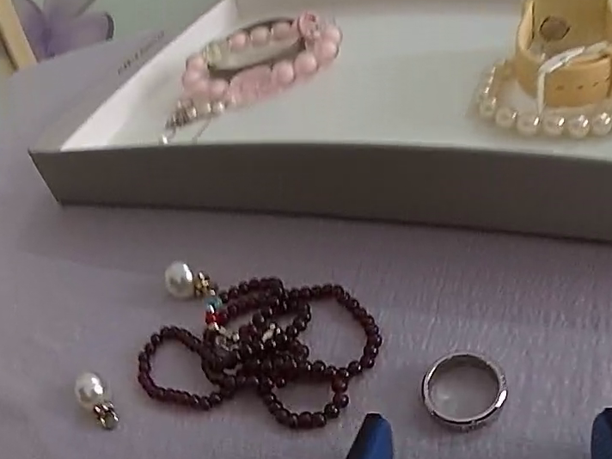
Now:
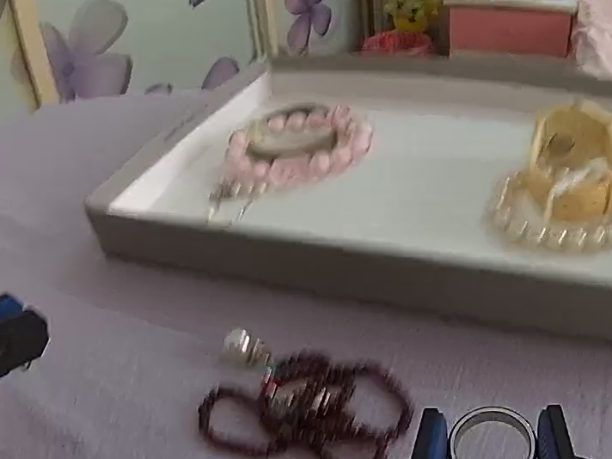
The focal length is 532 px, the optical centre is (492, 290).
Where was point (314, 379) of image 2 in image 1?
[263, 311]
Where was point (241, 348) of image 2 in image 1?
[185, 282]
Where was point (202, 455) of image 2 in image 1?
[144, 412]
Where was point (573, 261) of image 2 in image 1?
[575, 145]
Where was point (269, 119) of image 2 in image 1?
[230, 37]
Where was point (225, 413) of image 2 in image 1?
[169, 360]
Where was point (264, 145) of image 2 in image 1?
[224, 64]
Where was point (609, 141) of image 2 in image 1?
[610, 19]
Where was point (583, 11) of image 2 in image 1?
out of view
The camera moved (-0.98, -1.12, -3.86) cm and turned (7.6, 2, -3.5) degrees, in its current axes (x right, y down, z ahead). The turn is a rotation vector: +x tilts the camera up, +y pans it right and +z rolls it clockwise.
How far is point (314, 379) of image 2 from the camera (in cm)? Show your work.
Same point in image 1: (263, 311)
Lens distortion: too large to triangulate
Estimated depth: about 18.6 cm
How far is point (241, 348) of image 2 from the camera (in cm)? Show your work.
Same point in image 1: (185, 282)
Lens distortion: too large to triangulate
Estimated depth: about 19.0 cm
